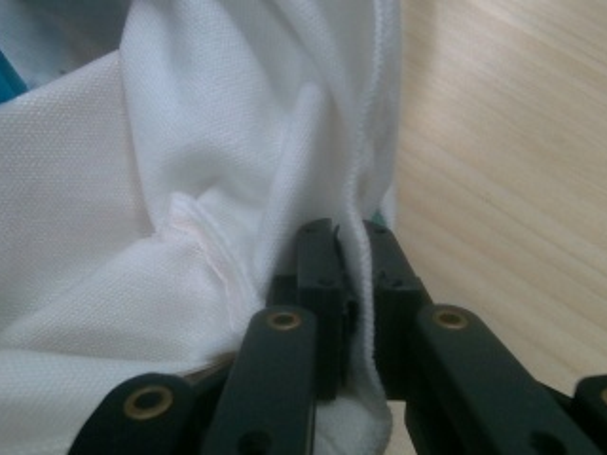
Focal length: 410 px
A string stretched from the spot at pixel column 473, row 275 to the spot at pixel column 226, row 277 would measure 3 inches.
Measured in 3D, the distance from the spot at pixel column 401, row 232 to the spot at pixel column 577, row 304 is 3 inches.
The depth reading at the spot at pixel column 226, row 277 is 4 inches.
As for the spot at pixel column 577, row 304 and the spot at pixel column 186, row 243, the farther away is the spot at pixel column 577, row 304.
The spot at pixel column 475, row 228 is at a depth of 6 inches.
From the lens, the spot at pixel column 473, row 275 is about 6 inches away.
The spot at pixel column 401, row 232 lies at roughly 6 inches from the camera.
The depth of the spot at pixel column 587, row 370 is 5 inches.
